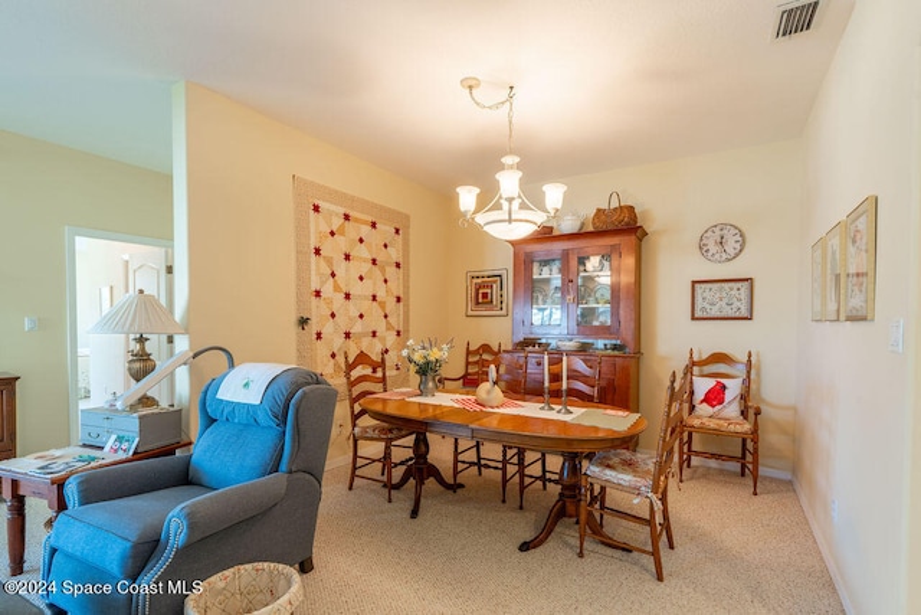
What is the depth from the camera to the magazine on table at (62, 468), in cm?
212.7
